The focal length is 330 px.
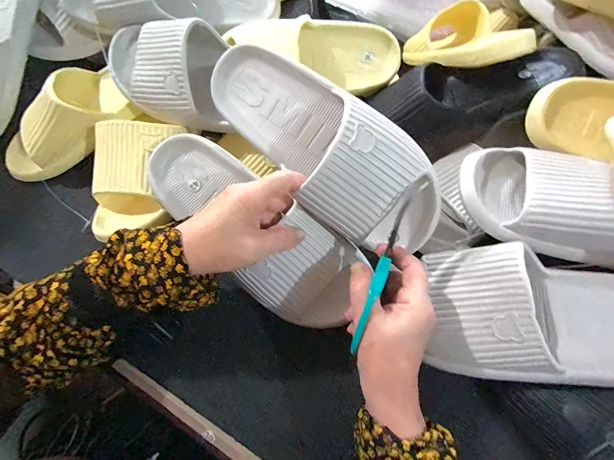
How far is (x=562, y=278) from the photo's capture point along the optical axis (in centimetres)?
31.7

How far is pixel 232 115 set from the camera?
1.102ft

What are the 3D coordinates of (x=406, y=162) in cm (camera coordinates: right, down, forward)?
(8.6, -5.9, 28.5)

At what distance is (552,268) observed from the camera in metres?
0.320

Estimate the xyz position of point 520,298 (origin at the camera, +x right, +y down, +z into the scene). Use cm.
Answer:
(18.0, 5.7, 27.6)

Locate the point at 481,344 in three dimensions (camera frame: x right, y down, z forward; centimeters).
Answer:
(15.7, 10.3, 29.4)

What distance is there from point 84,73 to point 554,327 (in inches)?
24.51

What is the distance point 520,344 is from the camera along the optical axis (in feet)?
0.921

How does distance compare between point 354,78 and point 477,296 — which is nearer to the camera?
point 477,296

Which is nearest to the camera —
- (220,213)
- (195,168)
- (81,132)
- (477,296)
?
(220,213)

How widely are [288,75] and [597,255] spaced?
33.0 cm

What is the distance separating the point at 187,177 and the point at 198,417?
26.0 cm

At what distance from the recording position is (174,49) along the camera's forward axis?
346 millimetres

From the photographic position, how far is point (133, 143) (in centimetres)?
36.8

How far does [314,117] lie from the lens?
1.029ft

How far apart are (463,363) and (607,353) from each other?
12.3cm

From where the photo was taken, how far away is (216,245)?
0.252 m

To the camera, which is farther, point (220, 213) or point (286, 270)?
point (286, 270)

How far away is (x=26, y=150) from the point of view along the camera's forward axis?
0.406 metres

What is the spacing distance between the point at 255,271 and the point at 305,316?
7.3cm

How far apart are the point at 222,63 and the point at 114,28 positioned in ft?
0.621

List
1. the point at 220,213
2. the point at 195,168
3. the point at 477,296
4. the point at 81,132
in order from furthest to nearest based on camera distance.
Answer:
the point at 81,132, the point at 195,168, the point at 477,296, the point at 220,213

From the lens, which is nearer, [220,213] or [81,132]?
[220,213]
